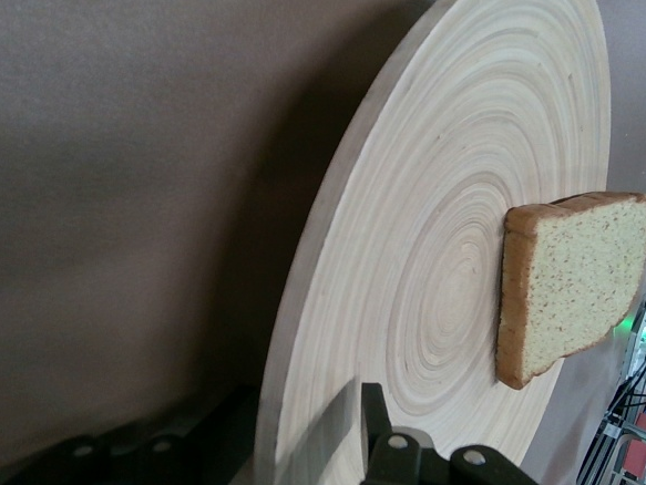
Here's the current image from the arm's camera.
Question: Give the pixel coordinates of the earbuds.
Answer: I can't find the earbuds in this picture.

Question: Locate the bread with one point.
Answer: (575, 278)

Question: Give a pixel on a plate, and its distance along the optical axis in mm.
Answer: (452, 216), 198mm

Question: checking depth order, the spot at pixel (395, 132) or the spot at pixel (494, 446) nearer the camera?
Answer: The spot at pixel (395, 132) is nearer.

